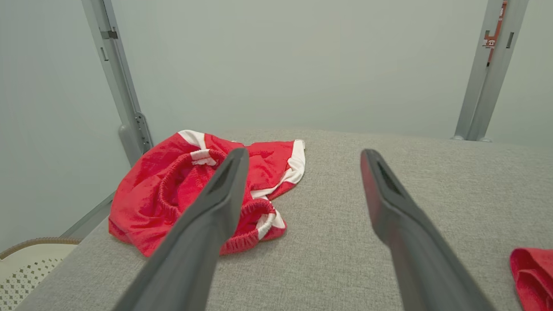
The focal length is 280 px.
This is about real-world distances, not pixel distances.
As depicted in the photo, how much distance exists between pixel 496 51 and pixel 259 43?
1.863 feet

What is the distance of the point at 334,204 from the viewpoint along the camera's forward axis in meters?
0.305

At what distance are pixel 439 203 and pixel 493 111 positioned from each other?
1.767 ft

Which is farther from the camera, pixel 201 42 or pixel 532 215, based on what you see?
pixel 201 42

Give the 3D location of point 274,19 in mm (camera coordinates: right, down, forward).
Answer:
(-4, -342, 688)

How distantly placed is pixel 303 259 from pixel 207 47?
686 millimetres

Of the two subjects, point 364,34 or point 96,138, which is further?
point 96,138

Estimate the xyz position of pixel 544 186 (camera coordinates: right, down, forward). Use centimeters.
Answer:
(31.5, 3.7, 30.4)

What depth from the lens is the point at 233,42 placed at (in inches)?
29.33

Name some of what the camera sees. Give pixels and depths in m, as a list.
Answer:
- plain pale wall [298, 32]: 0.689 m

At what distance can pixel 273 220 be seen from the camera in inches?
10.00

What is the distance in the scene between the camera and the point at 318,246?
0.261m

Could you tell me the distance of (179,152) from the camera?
363mm

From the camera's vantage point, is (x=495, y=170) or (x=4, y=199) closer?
(x=495, y=170)

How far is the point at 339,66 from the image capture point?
2.309 feet

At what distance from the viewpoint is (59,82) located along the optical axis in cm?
63.8

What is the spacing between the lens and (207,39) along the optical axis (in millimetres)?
761

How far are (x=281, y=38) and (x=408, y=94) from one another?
356mm
